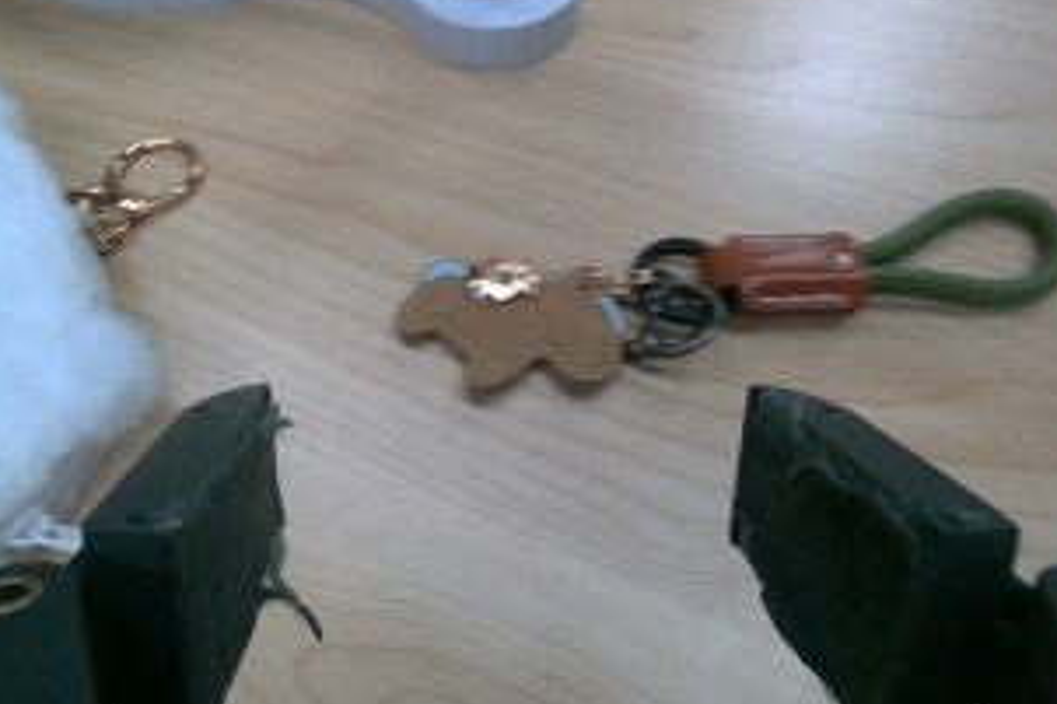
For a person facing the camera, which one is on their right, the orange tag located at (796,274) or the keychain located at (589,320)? the keychain
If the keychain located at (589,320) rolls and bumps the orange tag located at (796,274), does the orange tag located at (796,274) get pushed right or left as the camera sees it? right
